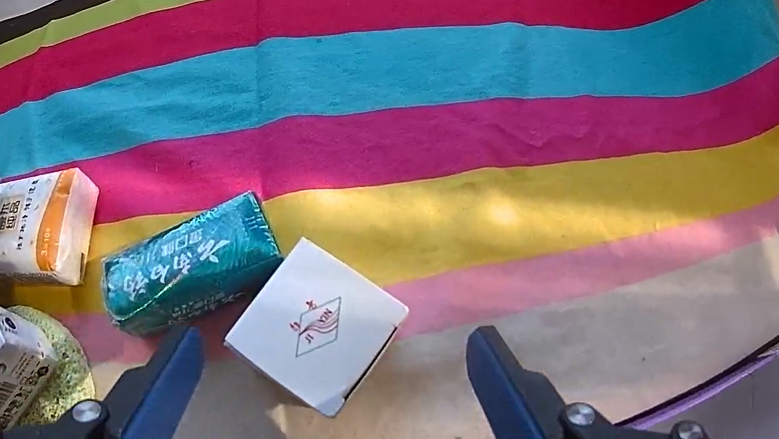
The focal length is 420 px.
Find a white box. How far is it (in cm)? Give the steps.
Pixel: (320, 324)
Edges: (277, 382), (355, 271)
Span in pixels = √((355 − 277)² + (382 − 271)²) = 136 px
Real span ≈ 3.9 cm
Depth = focal length × real span ÷ span in pixels = 420 × 3.9 ÷ 136 = 12.0 cm
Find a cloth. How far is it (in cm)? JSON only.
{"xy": [482, 39], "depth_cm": 22.4}
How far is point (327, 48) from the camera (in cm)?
22.5
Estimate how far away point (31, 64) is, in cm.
25.4
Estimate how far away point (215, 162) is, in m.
0.19
